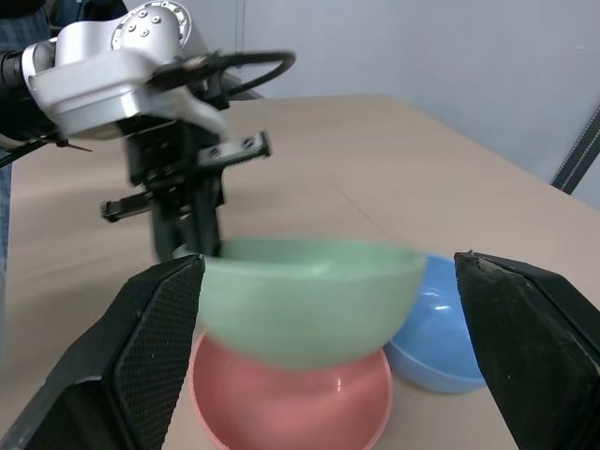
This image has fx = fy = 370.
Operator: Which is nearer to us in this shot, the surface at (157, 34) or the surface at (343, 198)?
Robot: The surface at (157, 34).
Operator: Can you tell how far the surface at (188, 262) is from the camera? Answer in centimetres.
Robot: 9.3 cm.
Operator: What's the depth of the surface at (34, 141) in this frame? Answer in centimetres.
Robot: 25.7 cm.
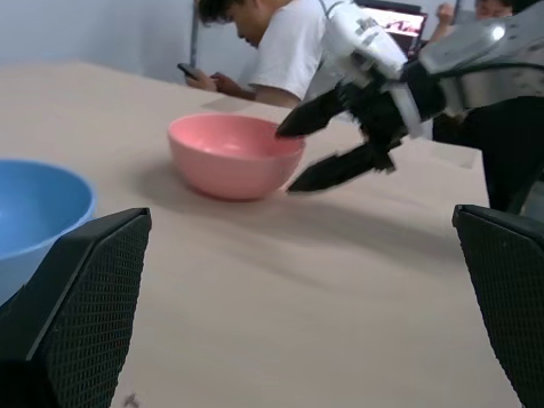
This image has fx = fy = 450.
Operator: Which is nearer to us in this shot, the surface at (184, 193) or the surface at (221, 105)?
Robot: The surface at (184, 193).
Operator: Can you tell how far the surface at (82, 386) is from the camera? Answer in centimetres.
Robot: 6.7 cm.
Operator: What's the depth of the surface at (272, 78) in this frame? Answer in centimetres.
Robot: 100.0 cm.
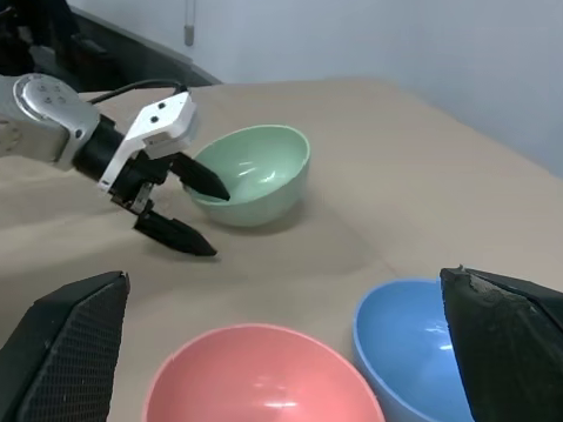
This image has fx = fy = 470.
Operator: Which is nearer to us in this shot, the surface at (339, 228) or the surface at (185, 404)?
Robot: The surface at (185, 404).
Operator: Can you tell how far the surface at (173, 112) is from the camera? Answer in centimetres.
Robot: 34.8 cm.
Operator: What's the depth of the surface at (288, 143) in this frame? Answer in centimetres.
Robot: 50.0 cm.
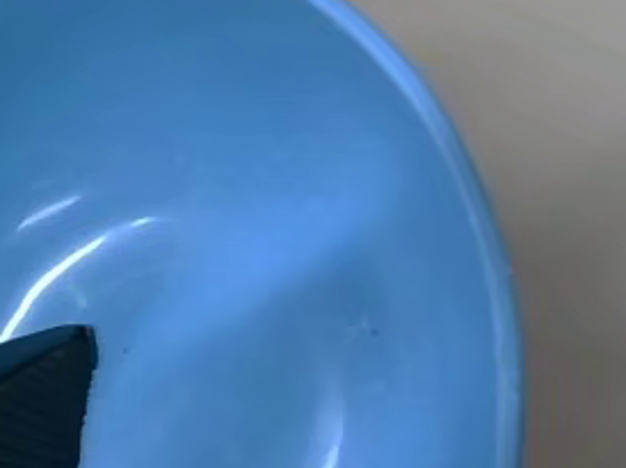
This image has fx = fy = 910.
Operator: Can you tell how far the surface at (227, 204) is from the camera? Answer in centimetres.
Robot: 16.3 cm.
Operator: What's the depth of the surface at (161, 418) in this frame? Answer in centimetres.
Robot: 16.7 cm.
